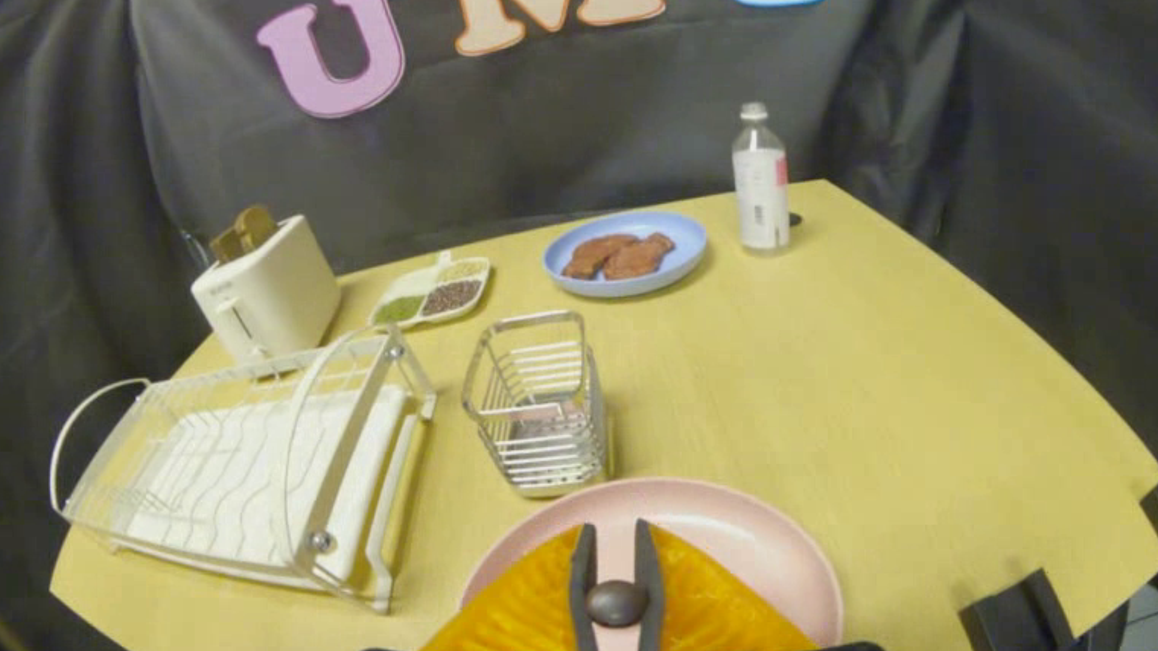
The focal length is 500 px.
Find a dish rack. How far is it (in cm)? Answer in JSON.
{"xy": [247, 472], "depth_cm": 37.2}
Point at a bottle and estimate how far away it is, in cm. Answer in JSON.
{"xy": [753, 152], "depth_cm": 48.5}
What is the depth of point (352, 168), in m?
0.777
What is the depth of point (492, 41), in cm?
66.3
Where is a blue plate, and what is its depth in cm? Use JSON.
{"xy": [639, 224], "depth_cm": 64.7}
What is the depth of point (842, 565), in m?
0.254
